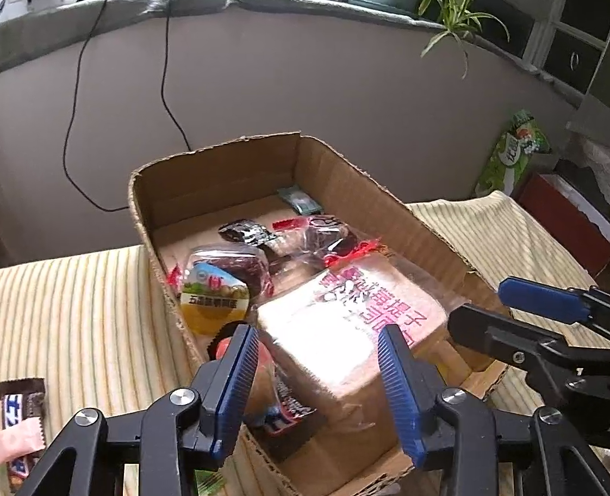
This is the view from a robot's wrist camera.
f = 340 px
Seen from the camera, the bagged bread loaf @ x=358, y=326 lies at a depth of 0.18 m.
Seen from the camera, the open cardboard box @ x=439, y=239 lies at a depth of 0.22 m.
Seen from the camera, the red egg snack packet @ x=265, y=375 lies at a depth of 0.15 m.
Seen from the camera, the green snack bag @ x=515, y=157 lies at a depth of 0.71 m.
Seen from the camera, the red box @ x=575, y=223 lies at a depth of 0.64 m.
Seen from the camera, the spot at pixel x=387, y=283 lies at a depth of 0.21 m.
